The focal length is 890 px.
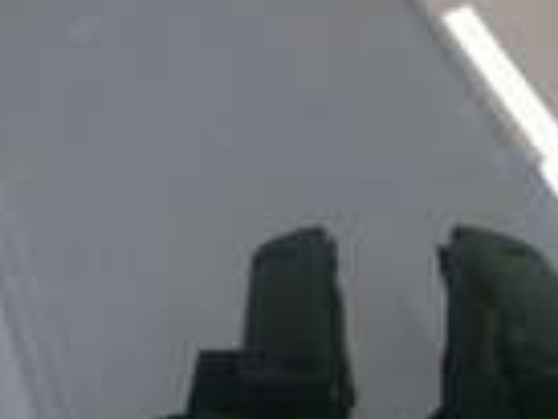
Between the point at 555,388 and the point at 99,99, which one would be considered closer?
the point at 555,388

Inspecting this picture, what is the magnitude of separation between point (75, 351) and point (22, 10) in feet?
0.27

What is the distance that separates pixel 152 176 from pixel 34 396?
0.148ft

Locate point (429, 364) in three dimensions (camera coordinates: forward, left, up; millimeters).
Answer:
(132, -23, -23)

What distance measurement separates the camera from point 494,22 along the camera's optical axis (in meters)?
0.18

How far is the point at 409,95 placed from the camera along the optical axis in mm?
170

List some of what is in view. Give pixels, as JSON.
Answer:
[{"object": "clear plate", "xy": [124, 22]}]

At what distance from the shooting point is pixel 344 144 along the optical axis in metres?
0.17

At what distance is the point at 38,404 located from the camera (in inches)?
5.61

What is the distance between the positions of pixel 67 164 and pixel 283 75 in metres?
0.04

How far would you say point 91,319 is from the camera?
145 mm

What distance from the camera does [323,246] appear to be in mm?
98

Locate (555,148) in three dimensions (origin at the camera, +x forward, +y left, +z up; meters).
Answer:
(0.161, -0.051, 0.011)

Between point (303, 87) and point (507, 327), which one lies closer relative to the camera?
point (507, 327)

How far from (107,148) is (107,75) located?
0.02 m

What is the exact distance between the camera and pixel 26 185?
0.547 ft

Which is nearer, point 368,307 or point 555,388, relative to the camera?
point 555,388

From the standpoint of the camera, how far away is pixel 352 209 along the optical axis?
158 mm
